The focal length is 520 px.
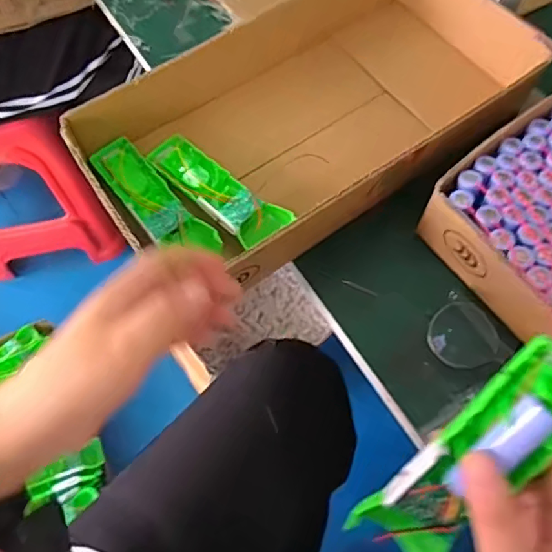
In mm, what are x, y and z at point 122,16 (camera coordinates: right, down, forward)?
(-193, -327, 621)

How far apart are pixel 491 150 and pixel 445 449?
27.1 cm

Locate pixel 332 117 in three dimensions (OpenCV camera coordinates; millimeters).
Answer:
(60, -168, 536)

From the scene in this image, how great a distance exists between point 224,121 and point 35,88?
1.618ft

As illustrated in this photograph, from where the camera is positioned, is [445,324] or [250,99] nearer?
[445,324]

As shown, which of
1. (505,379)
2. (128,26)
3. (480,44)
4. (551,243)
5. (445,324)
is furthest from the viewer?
(128,26)

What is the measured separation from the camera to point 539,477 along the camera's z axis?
0.872ft

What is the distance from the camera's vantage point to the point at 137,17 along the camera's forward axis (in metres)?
0.622

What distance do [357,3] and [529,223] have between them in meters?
0.324

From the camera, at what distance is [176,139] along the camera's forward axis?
50.0 centimetres

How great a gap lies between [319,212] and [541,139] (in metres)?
0.200

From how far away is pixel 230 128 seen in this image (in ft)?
1.733

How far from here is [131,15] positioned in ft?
2.042

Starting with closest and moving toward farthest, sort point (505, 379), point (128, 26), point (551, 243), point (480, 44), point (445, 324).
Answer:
point (505, 379), point (551, 243), point (445, 324), point (480, 44), point (128, 26)

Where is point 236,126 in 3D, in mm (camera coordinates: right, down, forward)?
(-41, -157, 529)

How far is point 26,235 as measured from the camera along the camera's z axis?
1188 mm

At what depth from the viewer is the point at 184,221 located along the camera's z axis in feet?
1.483

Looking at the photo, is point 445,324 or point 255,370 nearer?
point 445,324

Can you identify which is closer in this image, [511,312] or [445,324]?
[511,312]

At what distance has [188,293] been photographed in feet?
0.880

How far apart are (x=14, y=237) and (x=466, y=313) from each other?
1084mm

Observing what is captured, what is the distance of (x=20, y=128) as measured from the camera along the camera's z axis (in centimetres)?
95.2

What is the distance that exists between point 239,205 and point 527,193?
23.5cm
